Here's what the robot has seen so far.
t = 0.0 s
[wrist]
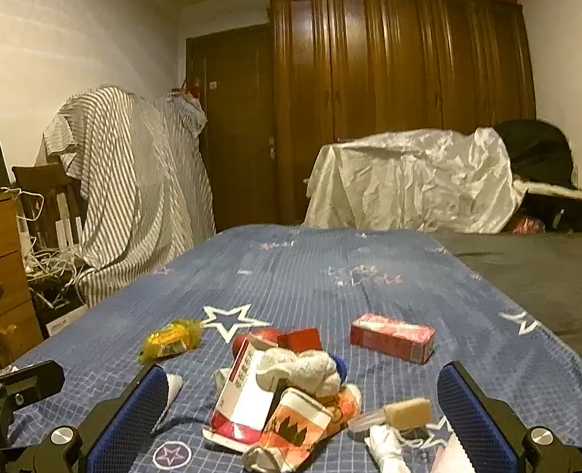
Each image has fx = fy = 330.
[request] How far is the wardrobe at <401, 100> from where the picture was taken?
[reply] roughly 2099mm
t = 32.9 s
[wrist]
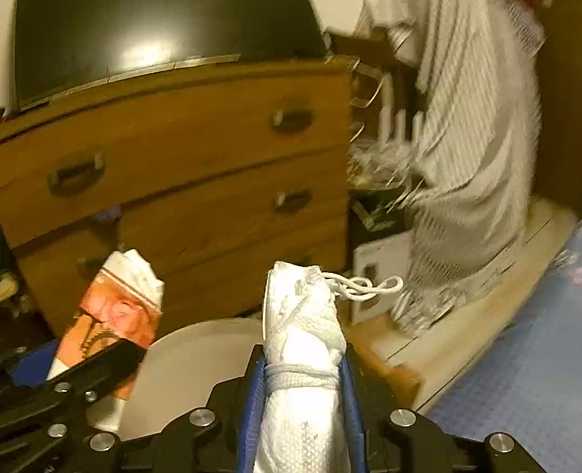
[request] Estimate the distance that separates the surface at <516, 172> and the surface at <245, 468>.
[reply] roughly 1592mm
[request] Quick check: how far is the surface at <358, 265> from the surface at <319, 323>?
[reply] roughly 946mm
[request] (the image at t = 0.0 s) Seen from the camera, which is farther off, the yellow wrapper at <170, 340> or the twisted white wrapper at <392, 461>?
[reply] the yellow wrapper
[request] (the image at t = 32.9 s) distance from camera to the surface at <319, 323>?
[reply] roughly 109mm
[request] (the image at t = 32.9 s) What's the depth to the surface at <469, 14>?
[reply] roughly 934mm
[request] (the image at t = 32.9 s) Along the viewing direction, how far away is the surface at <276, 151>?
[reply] roughly 734mm
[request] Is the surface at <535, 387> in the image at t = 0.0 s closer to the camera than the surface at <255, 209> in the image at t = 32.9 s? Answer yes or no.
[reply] yes
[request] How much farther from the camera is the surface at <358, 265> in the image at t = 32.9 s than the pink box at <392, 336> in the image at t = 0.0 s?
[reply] 553mm
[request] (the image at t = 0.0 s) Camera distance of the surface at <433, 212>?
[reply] roughly 1635mm
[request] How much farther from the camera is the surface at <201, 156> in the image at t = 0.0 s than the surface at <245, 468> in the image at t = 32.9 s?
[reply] 2771mm
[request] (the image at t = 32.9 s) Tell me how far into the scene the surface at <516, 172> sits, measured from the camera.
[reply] roughly 1234mm
